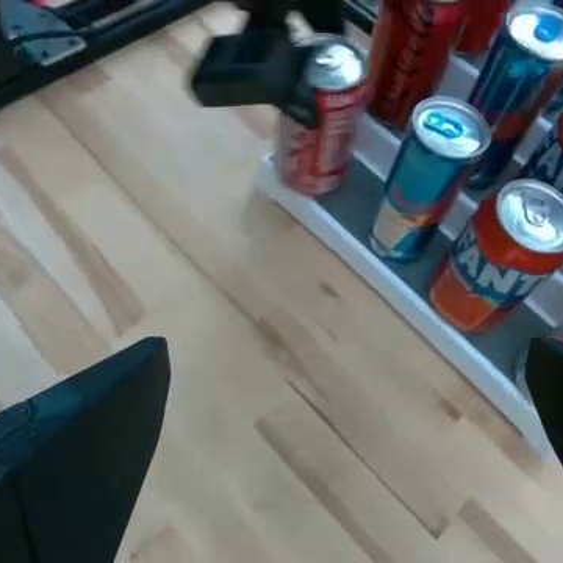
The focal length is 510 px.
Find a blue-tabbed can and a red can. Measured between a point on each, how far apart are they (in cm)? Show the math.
Blue-tabbed can: at (446, 141), depth ~ 32.0 cm
Red can: at (418, 25), depth ~ 36.1 cm
Offset in the image plane ~ 9.4 cm
Depth offset = 36.1 - 32.0 = 4.1 cm
Distance = sqrt(offset in the image plane**2 + depth offset**2) = sqrt(9.4**2 + 4.1**2) = 10.3 cm
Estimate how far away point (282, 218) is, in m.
0.486
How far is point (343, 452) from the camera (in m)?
0.396
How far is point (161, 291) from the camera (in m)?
0.441
